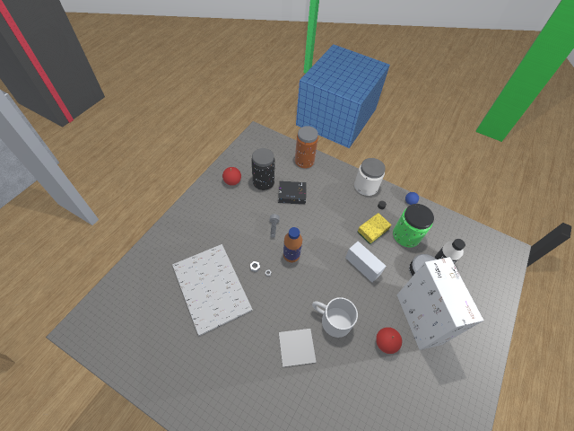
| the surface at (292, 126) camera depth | 2639 mm. |
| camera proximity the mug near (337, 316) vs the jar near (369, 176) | The mug. |
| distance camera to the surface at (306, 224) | 1095 mm. |
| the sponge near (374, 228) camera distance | 1059 mm. |
